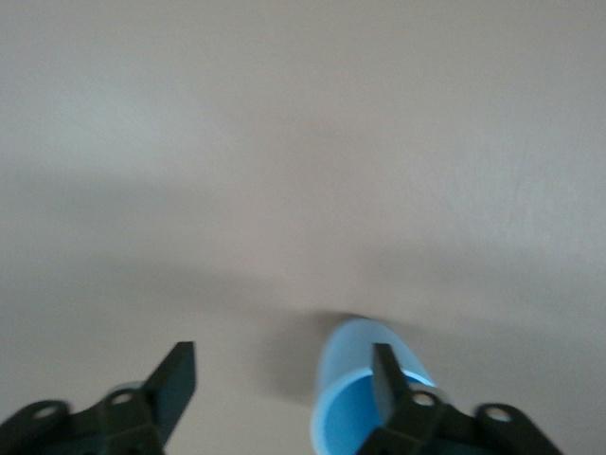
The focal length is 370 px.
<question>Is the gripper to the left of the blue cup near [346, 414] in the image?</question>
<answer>Yes.</answer>
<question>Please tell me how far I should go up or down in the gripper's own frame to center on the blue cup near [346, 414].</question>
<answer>Down by 0.060 m.</answer>
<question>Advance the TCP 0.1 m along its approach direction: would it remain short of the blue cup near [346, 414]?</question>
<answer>No.</answer>
